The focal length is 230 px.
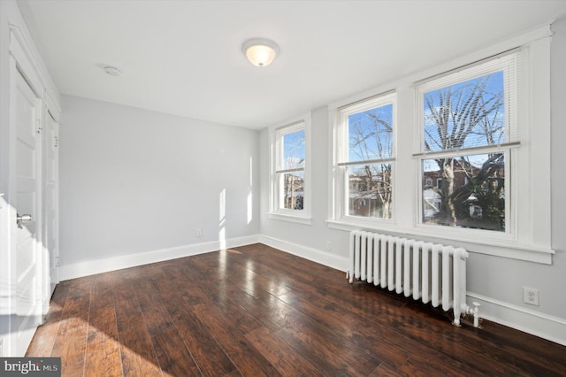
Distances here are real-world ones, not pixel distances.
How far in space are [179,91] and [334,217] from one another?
278 centimetres

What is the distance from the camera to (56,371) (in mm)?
1507

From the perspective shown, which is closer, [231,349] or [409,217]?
[231,349]

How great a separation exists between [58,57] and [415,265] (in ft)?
13.4

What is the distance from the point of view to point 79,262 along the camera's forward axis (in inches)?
124

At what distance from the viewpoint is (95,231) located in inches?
129

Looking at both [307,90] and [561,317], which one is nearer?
[561,317]

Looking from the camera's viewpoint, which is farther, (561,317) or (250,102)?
(250,102)

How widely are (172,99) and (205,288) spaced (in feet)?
8.56

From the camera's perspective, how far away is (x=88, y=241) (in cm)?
322

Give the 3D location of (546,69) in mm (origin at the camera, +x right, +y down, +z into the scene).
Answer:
(2102, -947, 1849)

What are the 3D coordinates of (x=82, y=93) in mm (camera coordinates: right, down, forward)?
(-2662, -1263, 3086)

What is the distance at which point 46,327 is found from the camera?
6.57ft

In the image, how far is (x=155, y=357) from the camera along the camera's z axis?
1648 mm

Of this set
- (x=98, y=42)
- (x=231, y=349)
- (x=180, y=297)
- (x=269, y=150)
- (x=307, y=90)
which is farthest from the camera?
(x=269, y=150)

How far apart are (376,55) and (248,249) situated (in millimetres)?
3680

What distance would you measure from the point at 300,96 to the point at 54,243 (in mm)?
3648

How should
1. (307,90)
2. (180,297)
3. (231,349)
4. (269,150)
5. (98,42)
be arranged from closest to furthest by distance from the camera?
(231,349)
(98,42)
(180,297)
(307,90)
(269,150)

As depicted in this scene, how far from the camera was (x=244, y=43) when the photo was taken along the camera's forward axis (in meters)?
2.08

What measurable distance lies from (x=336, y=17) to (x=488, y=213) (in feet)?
7.29

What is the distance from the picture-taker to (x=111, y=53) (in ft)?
7.30

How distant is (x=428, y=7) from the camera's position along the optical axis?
66.2 inches

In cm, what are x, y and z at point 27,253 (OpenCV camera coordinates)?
(-208, 53, 189)
